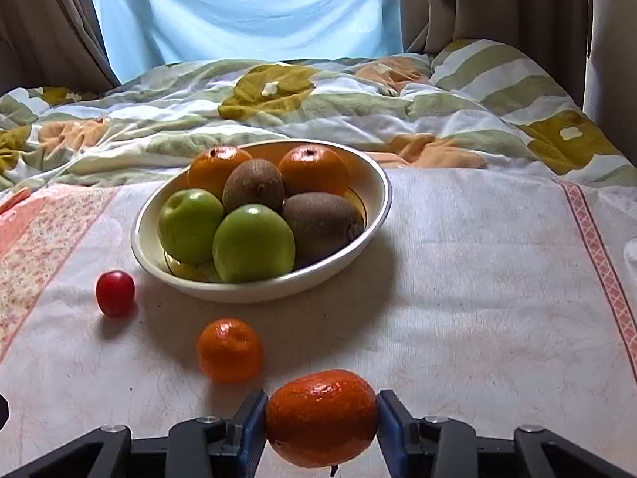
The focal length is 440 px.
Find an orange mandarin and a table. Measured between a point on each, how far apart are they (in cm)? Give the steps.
Orange mandarin: at (320, 416), depth ~ 11.6 cm
Table: at (518, 311), depth ~ 26.5 cm
Difference across the image ~ 13.2 cm
Depth difference = 26.5 - 11.6 = 14.9 cm
Distance = sqrt(difference across the image**2 + depth difference**2) = sqrt(13.2**2 + 14.9**2) = 19.9 cm
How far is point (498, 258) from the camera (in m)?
0.303
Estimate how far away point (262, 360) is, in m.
0.263
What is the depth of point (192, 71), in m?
1.176
